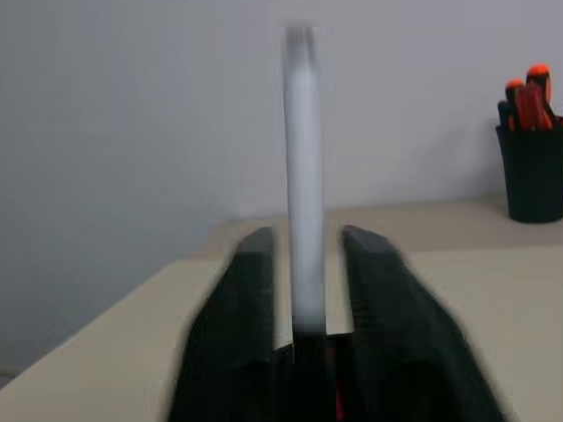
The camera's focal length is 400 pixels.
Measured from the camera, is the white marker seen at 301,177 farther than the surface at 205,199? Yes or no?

no

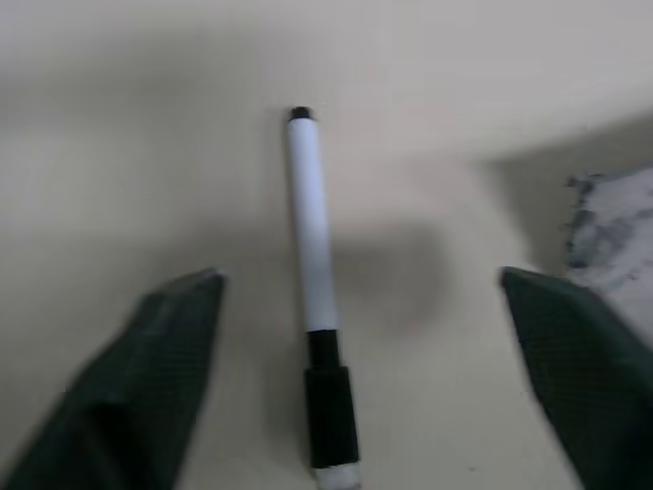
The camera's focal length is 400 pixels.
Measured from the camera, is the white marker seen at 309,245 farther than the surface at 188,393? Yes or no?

yes

